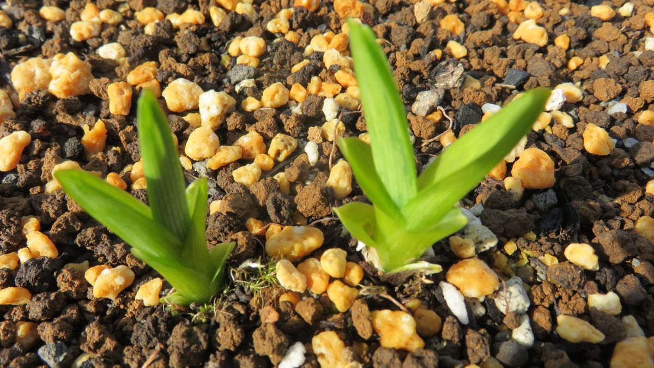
Operator: Distance of the curled dry stalk near [382, 295] from the lens?
A) 7.5 inches
B) 3.9 inches
Robot: B)
Operator: Which one is more distant from the lens: the white pebble near [454, 301] or the dry plant stem near [334, 140]?
A) the dry plant stem
B) the white pebble
Robot: A)
